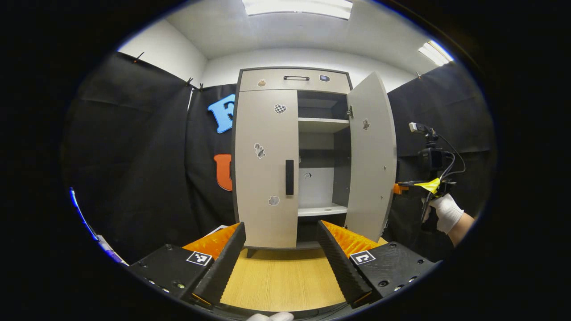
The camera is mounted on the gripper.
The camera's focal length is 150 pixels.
Estimate the distance between the camera and the shoe cabinet located at <290, 160>. (in cm)
Answer: 52.3 cm
Let me know the depth of pixel <283, 207>. (in cm)
Answer: 55.4 cm
How far would I have to move to get from pixel <334, 137> to the shoe cabinet located at <290, 160> in a straight line in cm?
Answer: 42.7 cm
What's the distance to pixel <266, 82> from the camera position in cm?
Answer: 53.4 cm
If I'm looking through this camera, how far away is pixel <384, 150> in cm?
Answer: 34.7 cm
How far does pixel <253, 264> sit from pixel <292, 181> in cm?
Answer: 58.8 cm
Can you measure pixel <283, 207> to pixel <266, 82> in cm?
Answer: 61.0 cm
Does pixel <334, 137> or pixel <338, 218> sit farther from the camera?
Answer: Pixel <334, 137>
